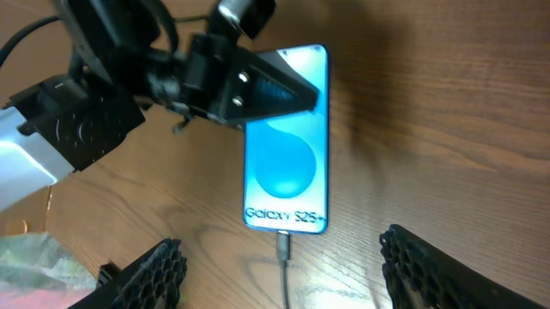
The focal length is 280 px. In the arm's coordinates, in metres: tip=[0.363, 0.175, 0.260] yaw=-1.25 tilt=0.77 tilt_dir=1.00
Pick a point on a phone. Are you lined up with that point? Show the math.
Phone: pixel (285, 204)
Going straight down, the gripper lands at: (393, 212)
Error right in the image ≈ -0.061 m
Error up in the image ≈ 0.012 m
Image right, in the arm's axes = (cos(yaw), sin(yaw)) = (cos(-1.25), sin(-1.25)) = (0.315, -0.949)
Image up, in the arm's axes = (-sin(yaw), cos(yaw)) = (0.949, 0.315)
Move = error right × image right + error up × image up = -0.061 × (0.315, -0.949) + 0.012 × (0.949, 0.315) = (-0.008, 0.062) m
New position = tip + move = (0.363, 0.175) + (-0.008, 0.062) = (0.355, 0.237) m
Length of the move = √((-0.008)² + 0.062²) = 0.063 m
Lined up (within 0.02 m)? 0.063 ≥ 0.02, so no
